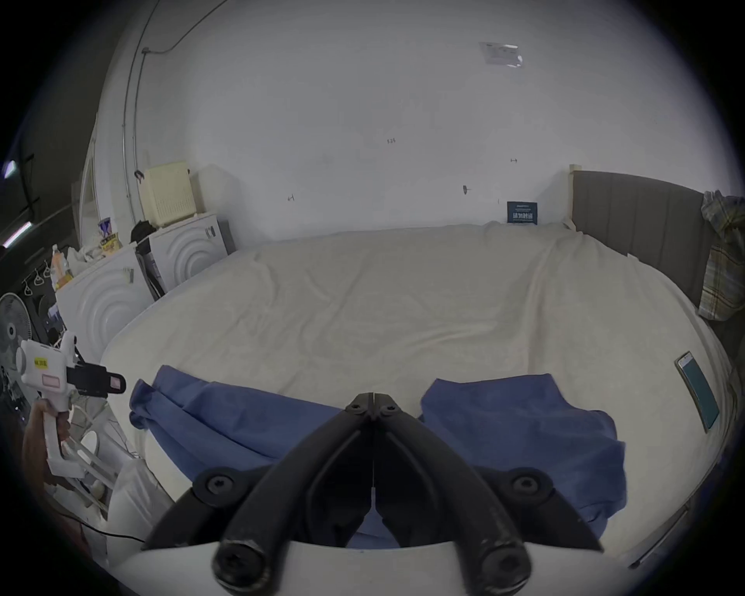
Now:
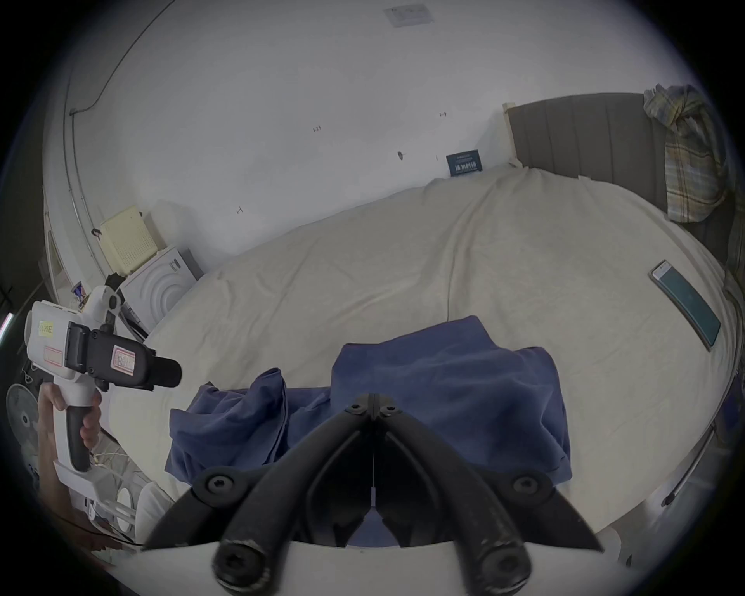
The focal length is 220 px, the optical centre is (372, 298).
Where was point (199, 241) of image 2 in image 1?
[241, 216]
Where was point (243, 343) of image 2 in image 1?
[292, 343]
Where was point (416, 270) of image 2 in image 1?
[492, 316]
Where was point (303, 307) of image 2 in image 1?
[369, 323]
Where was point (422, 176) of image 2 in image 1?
[480, 215]
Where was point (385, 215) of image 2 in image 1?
[448, 247]
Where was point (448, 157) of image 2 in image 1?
[509, 203]
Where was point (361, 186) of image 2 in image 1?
[420, 209]
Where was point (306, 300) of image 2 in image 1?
[372, 316]
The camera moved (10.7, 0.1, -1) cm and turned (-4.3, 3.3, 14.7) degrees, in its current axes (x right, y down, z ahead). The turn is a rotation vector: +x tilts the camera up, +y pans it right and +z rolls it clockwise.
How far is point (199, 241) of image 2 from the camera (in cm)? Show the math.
In image 1: (241, 216)
Lens distortion: too large to triangulate
Estimated depth ≈ 125.1 cm
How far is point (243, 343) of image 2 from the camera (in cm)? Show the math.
In image 1: (292, 343)
Lens distortion: too large to triangulate
Estimated depth ≈ 36.5 cm
